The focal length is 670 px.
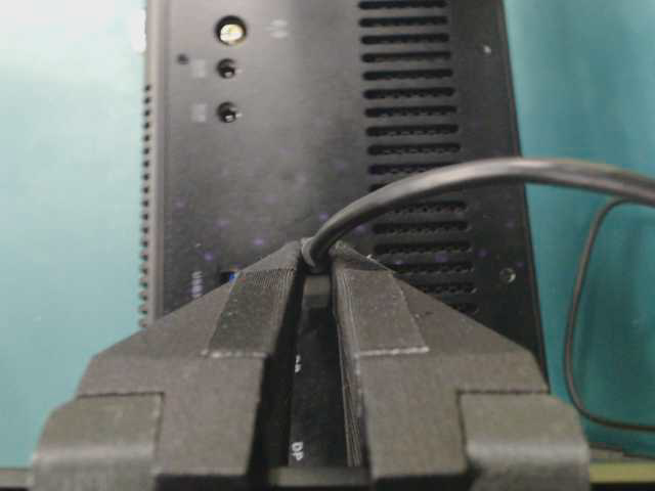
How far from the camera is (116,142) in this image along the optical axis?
37.5 centimetres

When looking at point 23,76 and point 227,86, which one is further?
point 23,76

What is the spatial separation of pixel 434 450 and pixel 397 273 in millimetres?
120

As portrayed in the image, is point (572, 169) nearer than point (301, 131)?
Yes

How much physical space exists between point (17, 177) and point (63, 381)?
115 millimetres

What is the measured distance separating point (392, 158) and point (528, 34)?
0.820 ft

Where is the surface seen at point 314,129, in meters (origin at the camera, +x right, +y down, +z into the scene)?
(-0.003, -0.038, 0.200)

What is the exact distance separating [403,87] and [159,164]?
0.08 m

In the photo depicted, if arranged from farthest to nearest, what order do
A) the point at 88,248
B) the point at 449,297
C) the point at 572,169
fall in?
the point at 88,248 > the point at 449,297 > the point at 572,169

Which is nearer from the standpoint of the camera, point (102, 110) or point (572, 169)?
point (572, 169)

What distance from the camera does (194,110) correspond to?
0.20 metres

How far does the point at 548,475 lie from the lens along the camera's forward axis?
0.07 metres

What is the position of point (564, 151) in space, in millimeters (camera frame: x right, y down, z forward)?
(141, -61, 392)

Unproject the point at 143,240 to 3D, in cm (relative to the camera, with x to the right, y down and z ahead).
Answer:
(-5.3, -0.4, 19.6)

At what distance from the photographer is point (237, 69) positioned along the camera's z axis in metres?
0.20

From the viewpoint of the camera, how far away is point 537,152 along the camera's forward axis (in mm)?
391

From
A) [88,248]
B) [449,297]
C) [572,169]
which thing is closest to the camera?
[572,169]

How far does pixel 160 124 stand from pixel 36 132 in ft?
0.68

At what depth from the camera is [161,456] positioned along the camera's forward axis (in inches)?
2.91

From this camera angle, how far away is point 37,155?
1.215 ft

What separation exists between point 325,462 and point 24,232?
0.25 metres

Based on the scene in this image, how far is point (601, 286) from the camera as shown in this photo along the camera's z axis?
37.7cm

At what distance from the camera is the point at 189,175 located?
7.73 inches
